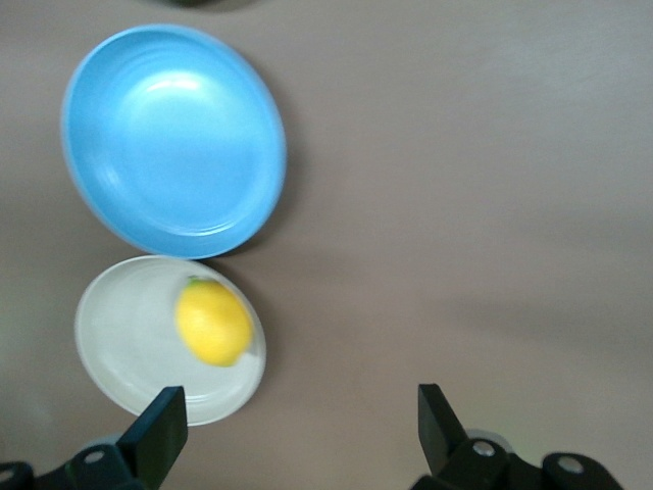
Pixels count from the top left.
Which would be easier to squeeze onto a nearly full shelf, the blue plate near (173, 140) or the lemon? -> the lemon
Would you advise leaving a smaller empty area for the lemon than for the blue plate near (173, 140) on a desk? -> yes
